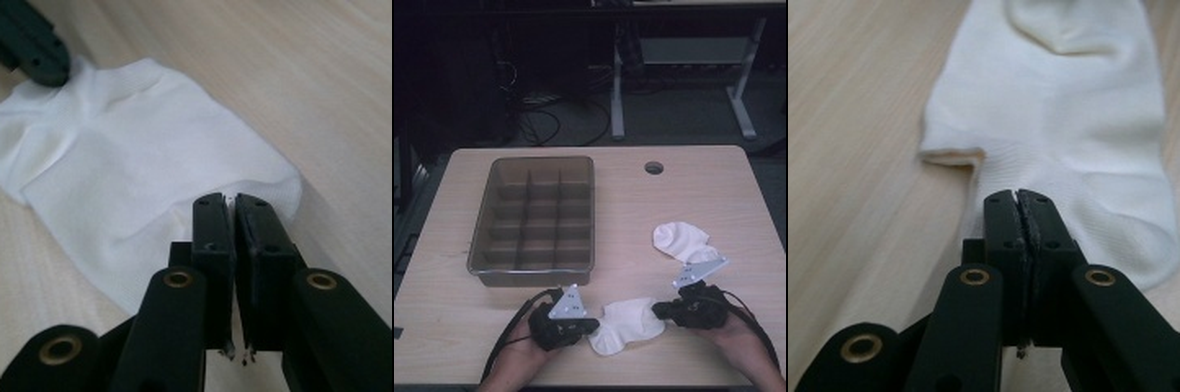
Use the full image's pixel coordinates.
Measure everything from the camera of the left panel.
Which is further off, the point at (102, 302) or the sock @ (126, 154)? the sock @ (126, 154)
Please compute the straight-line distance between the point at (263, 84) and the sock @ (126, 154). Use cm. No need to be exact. ~7 centimeters
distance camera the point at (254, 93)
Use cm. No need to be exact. ~15 centimeters
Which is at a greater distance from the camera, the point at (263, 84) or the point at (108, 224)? the point at (263, 84)
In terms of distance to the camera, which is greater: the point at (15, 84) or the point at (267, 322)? the point at (15, 84)
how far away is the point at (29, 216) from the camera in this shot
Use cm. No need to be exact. ~15 centimeters
